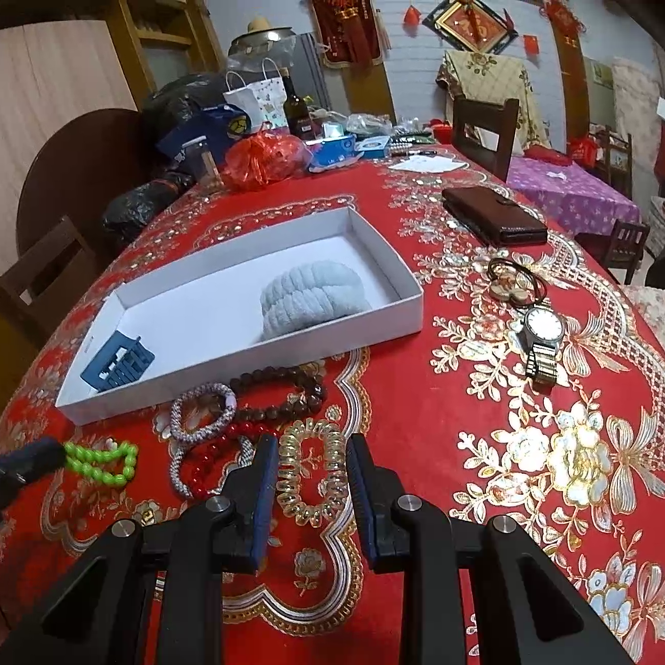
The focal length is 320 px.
To pass between the brown wallet and the bottle near column 297, row 110 without going around either, which side of the brown wallet should the fingers skim past, right or left?
[A] right [B] left
Answer: B
Someone meant to say 'the left one' of the brown wallet and the bottle near column 297, row 110, as the camera sees them, but said 'the right one' by mistake. Which did they intend, the bottle near column 297, row 110 or the brown wallet?
[A] the bottle [B] the brown wallet
Answer: A
Assuming x increases rightward, does the wristwatch have a smaller x-coordinate than the image's centre pixel?
[A] no [B] yes
Answer: A
Which way should the wristwatch slide to reach the nearer side edge of the photo, left or right?
[A] right [B] left
Answer: A
